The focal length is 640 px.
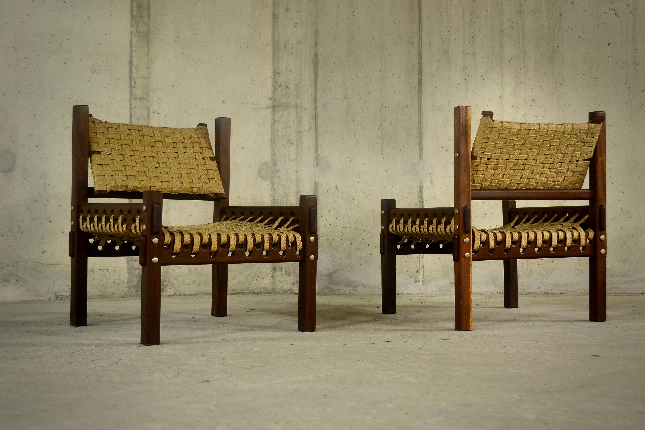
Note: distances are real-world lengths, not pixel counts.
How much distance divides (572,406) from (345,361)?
33.0 inches

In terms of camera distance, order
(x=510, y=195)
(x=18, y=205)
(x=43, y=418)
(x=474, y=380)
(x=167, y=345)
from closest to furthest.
(x=43, y=418), (x=474, y=380), (x=167, y=345), (x=510, y=195), (x=18, y=205)

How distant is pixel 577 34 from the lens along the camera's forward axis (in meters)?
4.85

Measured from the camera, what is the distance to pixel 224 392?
1.85 meters

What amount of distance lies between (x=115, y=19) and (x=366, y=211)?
7.39 ft

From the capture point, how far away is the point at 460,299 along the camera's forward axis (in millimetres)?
2999

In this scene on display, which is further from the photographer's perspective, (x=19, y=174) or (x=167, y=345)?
(x=19, y=174)

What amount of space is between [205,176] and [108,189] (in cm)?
55

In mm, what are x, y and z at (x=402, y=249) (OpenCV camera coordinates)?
(455, 198, 3658)

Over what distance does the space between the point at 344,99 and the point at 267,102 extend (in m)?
0.57

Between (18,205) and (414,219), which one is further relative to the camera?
(18,205)

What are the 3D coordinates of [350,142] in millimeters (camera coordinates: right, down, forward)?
(209, -543, 4791)

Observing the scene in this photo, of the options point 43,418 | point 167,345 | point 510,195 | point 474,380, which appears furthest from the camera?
point 510,195

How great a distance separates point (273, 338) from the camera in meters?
2.80

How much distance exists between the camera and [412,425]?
1.54m

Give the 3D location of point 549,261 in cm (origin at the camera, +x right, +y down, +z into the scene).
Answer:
(171, 35, 483)

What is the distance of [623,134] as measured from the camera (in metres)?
4.82

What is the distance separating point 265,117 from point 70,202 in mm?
1483

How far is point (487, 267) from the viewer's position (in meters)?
4.83

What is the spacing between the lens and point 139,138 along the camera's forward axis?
3.48 meters

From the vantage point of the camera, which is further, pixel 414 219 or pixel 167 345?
pixel 414 219

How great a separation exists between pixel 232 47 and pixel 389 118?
127 centimetres

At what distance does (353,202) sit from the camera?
15.7ft
